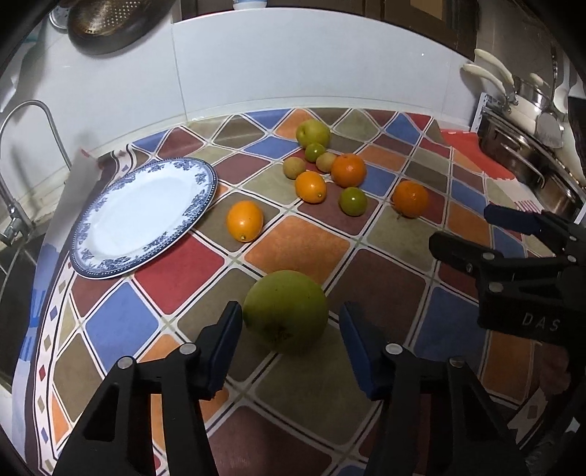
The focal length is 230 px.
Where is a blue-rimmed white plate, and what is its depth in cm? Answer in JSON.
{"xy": [151, 207], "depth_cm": 23.6}
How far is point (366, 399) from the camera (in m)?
0.11
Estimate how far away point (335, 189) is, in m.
0.25
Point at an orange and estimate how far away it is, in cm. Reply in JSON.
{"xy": [245, 219], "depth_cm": 18.1}
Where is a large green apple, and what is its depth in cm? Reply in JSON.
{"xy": [312, 131], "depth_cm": 28.2}
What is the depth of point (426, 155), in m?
0.33
